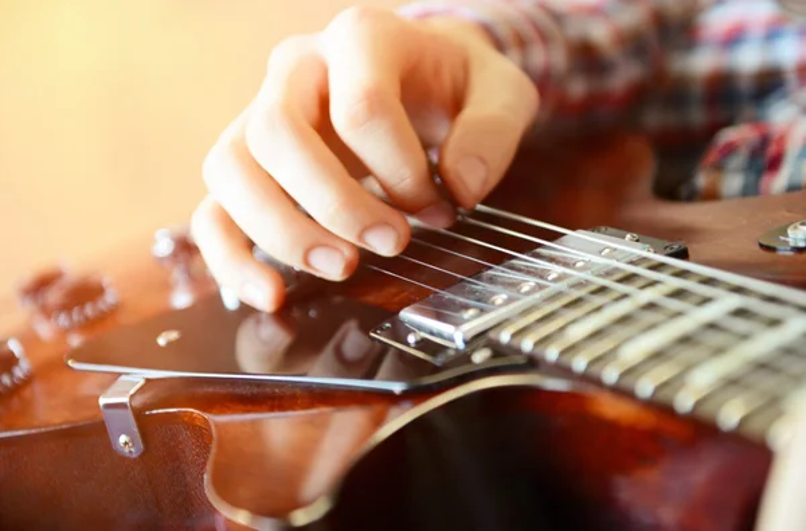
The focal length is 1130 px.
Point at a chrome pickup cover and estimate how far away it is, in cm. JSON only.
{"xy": [515, 287], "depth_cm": 30.4}
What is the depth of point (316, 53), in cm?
38.1
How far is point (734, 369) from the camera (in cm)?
23.9
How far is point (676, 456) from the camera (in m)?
0.245
